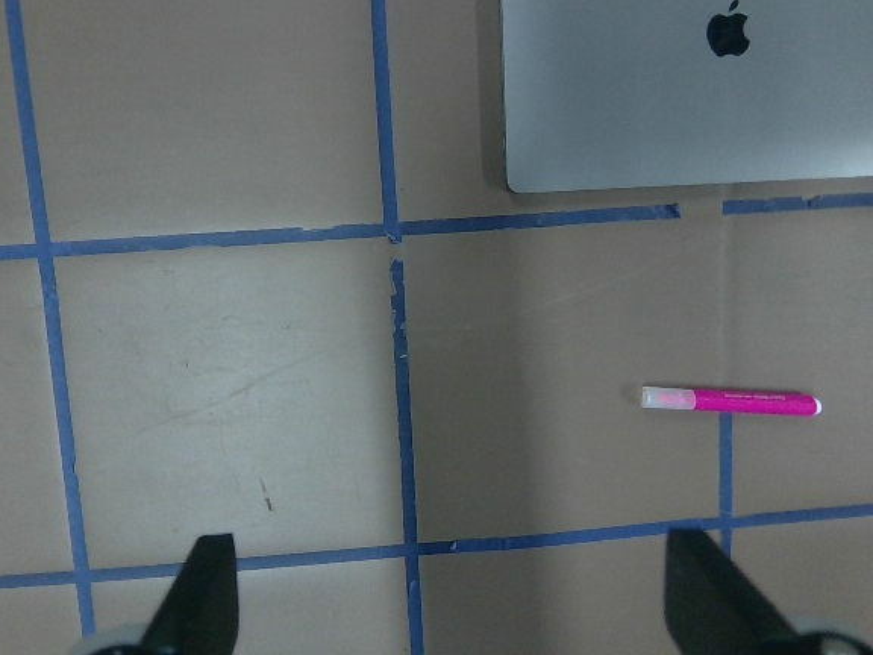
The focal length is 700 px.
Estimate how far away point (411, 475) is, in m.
0.521
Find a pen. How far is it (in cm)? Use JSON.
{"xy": [732, 402], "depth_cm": 51.7}
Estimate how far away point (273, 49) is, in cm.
47.5
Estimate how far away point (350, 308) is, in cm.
50.2
